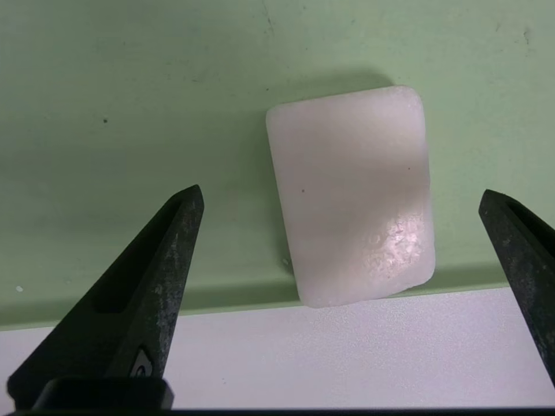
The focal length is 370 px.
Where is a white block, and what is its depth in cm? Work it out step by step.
Location: (347, 139)
Opposite edges: (341, 95), (374, 298)
Apparent size = √((374 - 341)² + (298 - 95)²) = 206 px
True size ≈ 8.3 cm
Distance from the camera = focal length × true size / apparent size = 370 × 8.3 / 206 = 14.9 cm
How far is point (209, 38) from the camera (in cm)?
14.9
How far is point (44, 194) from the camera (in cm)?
15.9
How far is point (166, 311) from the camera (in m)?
0.089
